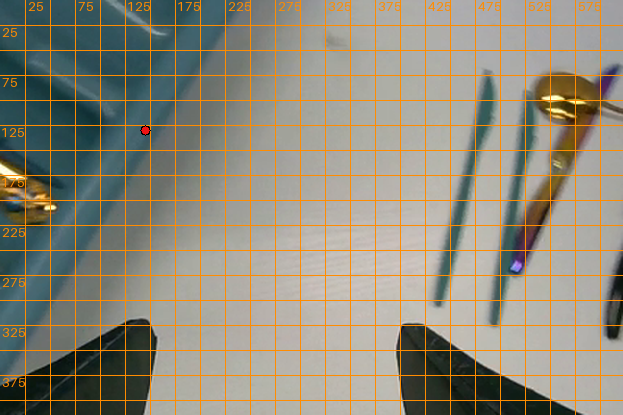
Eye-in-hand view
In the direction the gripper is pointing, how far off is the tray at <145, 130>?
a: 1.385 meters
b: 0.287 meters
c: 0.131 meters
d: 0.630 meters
c
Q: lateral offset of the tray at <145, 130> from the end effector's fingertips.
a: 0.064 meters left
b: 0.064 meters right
a
